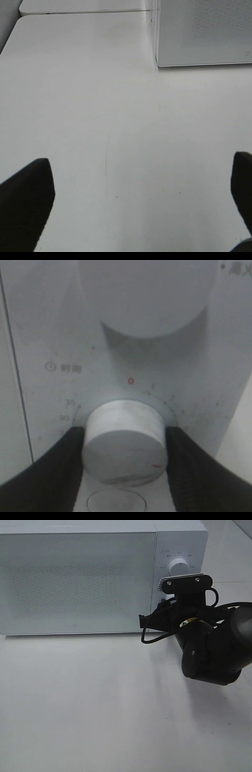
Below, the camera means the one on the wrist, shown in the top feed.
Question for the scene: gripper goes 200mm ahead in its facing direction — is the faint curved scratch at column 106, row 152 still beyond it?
yes

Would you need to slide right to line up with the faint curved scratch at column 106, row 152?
no

